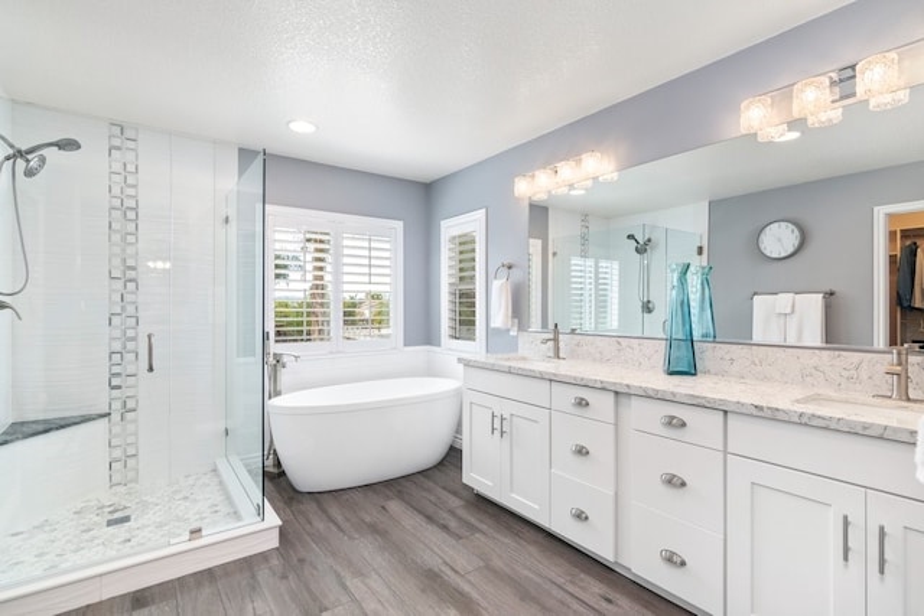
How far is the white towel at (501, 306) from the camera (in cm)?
324.0
